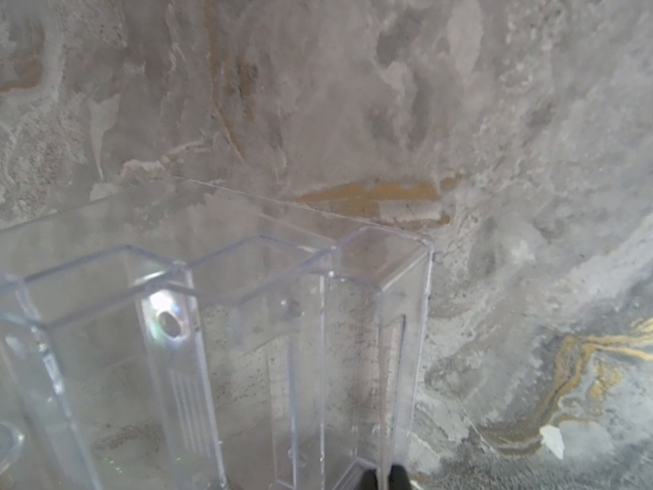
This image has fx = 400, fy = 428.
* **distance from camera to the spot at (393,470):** 0.085 m.
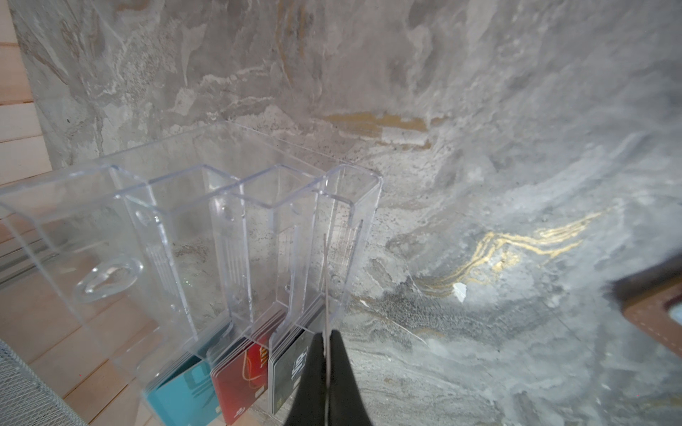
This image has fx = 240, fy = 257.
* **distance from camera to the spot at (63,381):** 0.380 m.
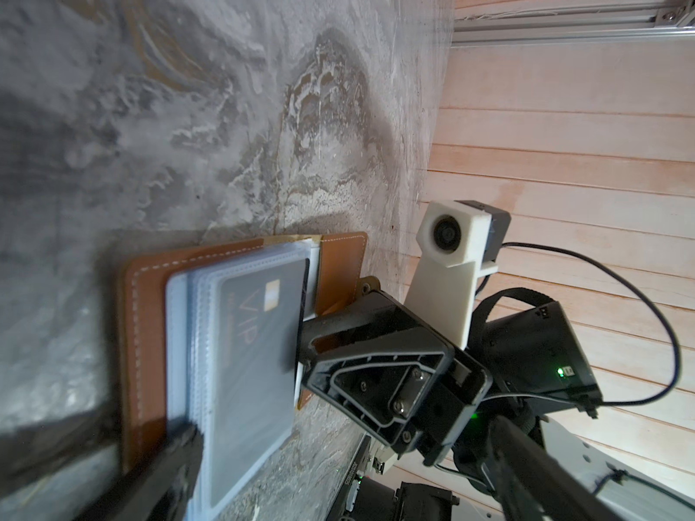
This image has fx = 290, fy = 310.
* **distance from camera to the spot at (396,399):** 0.167 m.
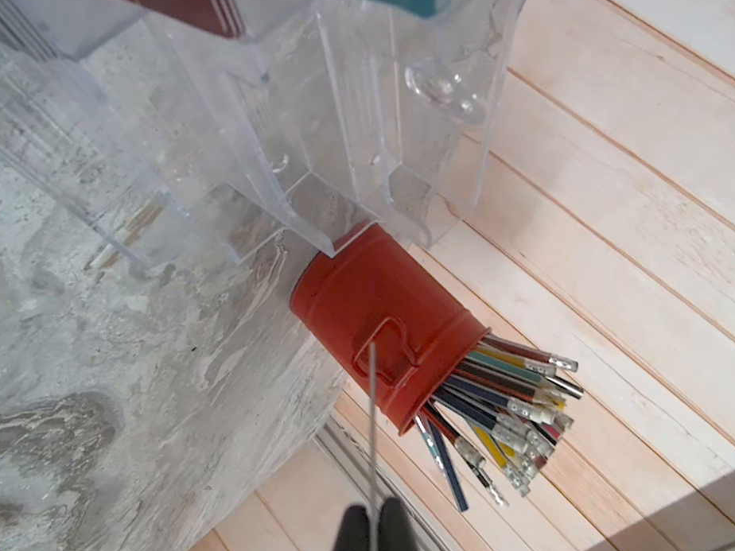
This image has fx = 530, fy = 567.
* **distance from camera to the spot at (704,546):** 0.521 m.
